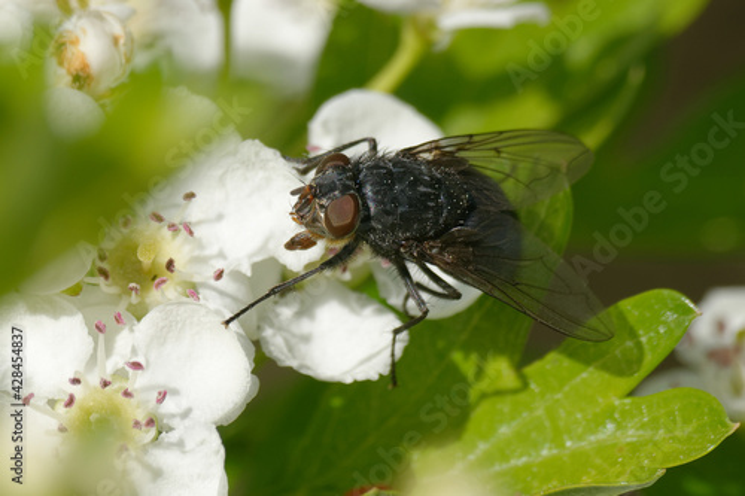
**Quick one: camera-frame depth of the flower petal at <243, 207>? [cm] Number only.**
4.5

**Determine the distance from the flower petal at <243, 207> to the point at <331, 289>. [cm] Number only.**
0.5

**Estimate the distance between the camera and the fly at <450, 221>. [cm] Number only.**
4.9

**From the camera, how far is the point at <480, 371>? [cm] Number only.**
4.8

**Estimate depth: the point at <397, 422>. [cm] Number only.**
4.9

